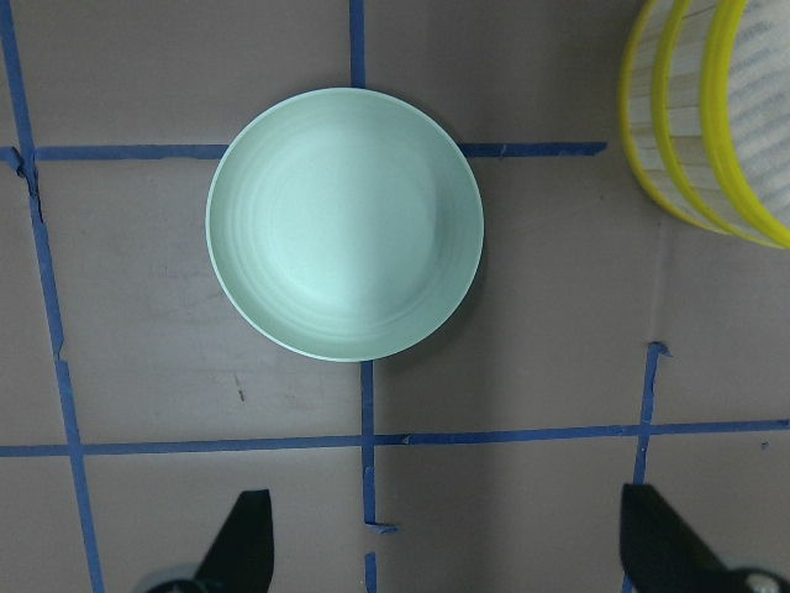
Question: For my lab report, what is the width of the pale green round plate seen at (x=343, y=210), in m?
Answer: 0.199

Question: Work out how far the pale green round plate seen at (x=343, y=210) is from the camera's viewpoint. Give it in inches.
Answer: 17.0

